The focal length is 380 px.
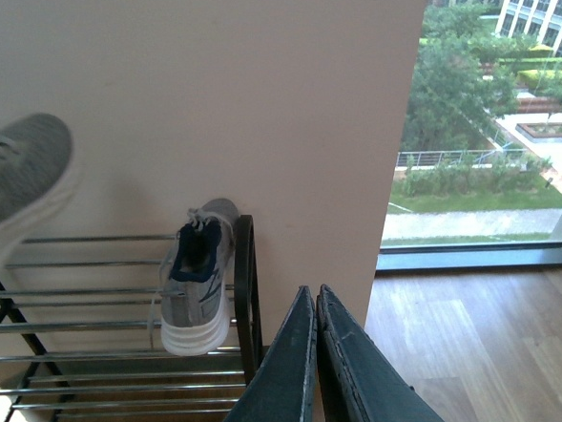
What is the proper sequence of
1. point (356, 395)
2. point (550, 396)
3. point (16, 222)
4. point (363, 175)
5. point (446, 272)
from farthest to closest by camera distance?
1. point (446, 272)
2. point (550, 396)
3. point (363, 175)
4. point (16, 222)
5. point (356, 395)

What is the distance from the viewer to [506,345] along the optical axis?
3.562ft

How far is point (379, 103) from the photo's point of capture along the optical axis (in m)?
0.538

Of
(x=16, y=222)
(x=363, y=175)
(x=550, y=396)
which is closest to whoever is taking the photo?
(x=16, y=222)

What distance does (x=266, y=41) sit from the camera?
1.587 ft

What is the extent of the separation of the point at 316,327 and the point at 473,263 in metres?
1.449

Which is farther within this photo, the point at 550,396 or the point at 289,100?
the point at 550,396

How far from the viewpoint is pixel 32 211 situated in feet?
1.232

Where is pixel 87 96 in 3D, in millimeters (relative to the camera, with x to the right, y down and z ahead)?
(-262, -154, 512)

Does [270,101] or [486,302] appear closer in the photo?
[270,101]

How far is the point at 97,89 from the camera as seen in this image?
0.508 meters

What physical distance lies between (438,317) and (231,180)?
0.886 meters

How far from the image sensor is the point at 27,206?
368mm

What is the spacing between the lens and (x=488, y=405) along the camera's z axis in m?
0.943

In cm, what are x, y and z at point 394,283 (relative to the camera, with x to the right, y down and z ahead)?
(38.7, 24.6, 128.9)

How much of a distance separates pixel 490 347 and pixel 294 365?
1233 millimetres

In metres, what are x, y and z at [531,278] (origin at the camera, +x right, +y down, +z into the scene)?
(0.870, 0.233, 1.297)

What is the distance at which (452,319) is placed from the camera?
3.800ft

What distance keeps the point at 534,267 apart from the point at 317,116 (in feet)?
3.995

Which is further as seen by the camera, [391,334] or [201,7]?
[391,334]

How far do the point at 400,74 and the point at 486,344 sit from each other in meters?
0.917

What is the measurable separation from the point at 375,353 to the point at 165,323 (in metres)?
0.395

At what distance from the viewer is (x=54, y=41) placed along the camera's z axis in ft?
1.548
